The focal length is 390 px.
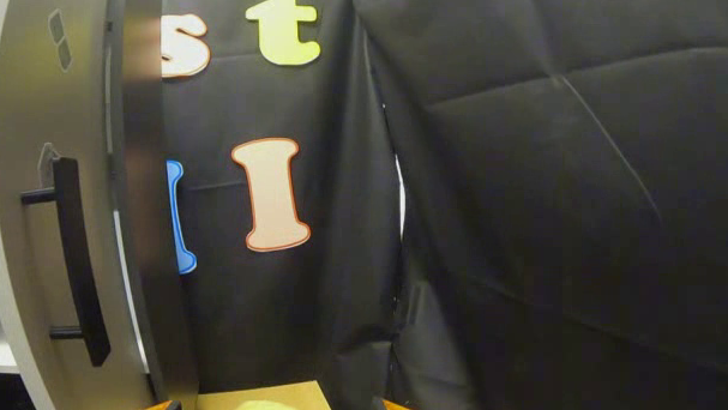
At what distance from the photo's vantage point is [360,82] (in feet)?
3.292

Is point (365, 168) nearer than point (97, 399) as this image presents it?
No

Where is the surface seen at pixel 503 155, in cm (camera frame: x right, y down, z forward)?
(22.6, -9.3, 58.9)

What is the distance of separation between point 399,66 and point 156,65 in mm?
529

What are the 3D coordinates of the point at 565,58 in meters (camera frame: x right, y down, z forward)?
(0.288, -0.231, 0.442)

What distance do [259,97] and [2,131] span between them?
0.829 metres

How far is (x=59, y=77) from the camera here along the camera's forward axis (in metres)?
0.200

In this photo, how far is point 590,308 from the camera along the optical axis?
0.446 metres

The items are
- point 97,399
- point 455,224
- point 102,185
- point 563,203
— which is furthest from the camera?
point 455,224

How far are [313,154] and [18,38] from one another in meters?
0.822

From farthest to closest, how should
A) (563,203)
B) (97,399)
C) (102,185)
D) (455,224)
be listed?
(455,224) → (563,203) → (102,185) → (97,399)

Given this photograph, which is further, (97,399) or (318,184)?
(318,184)

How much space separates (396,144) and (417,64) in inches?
10.06

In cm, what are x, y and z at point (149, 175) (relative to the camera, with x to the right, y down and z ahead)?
(-28.1, -5.1, 45.4)

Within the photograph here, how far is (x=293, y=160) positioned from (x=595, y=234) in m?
0.703

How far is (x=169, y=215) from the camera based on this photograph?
0.595 meters

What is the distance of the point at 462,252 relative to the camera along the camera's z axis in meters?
0.745

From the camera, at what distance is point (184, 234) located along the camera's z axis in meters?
0.809

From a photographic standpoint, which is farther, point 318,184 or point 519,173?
point 318,184

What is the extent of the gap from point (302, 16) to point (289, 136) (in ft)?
1.407

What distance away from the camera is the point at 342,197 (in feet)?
3.194

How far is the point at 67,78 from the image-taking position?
215mm

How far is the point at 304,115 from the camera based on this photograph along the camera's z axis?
951 mm
